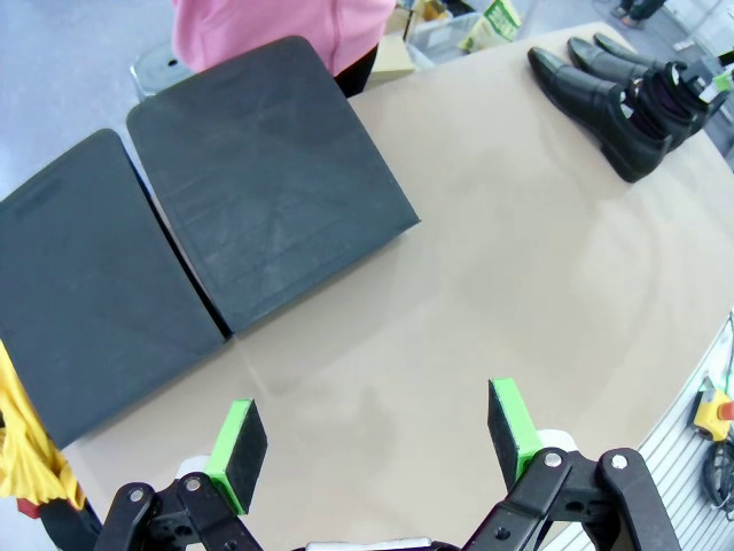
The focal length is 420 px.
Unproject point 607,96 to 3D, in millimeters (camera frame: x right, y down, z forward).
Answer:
(346, -269, 495)

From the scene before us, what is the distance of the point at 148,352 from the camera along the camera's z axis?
33.8 centimetres

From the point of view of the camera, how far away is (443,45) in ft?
5.680

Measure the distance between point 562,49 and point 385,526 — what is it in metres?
0.800

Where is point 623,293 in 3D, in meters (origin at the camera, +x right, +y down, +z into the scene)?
(0.345, 0.015, 0.495)

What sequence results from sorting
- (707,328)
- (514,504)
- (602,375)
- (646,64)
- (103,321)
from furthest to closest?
(646,64), (707,328), (602,375), (103,321), (514,504)

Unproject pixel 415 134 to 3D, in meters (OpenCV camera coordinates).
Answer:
(0.061, -0.194, 0.524)

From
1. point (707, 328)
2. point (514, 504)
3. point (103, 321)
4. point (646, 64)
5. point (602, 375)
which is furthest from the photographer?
point (646, 64)

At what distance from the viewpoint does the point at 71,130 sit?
1439 millimetres

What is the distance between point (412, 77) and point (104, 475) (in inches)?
25.62

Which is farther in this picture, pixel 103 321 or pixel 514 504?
pixel 103 321

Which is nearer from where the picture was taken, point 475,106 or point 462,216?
point 462,216

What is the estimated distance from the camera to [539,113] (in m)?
0.569

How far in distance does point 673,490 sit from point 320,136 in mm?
818

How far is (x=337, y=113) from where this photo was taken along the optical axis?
405mm

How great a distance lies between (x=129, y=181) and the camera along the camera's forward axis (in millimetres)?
344

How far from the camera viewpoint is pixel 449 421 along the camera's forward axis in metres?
0.422

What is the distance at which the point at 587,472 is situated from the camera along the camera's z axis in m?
0.088

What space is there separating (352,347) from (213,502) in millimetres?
350

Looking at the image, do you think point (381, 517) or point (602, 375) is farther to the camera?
point (602, 375)

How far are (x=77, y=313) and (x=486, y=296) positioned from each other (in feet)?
1.424

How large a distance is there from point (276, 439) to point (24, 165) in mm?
1874

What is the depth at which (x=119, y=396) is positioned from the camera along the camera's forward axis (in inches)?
12.83
